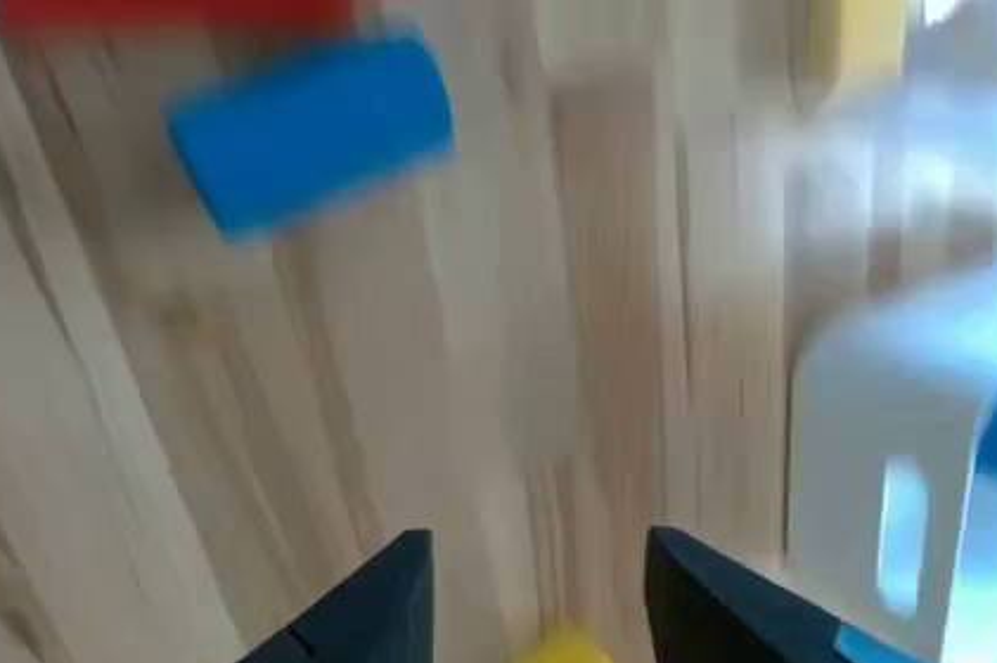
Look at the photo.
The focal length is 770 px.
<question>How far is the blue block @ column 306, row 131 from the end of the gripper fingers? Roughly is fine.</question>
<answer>About 12 cm straight-line.</answer>
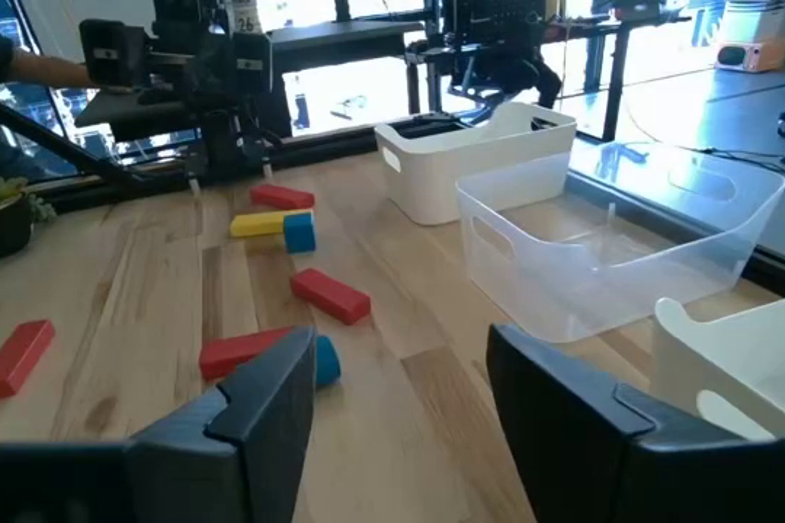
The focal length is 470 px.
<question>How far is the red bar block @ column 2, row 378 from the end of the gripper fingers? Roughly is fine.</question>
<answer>About 35 cm straight-line.</answer>
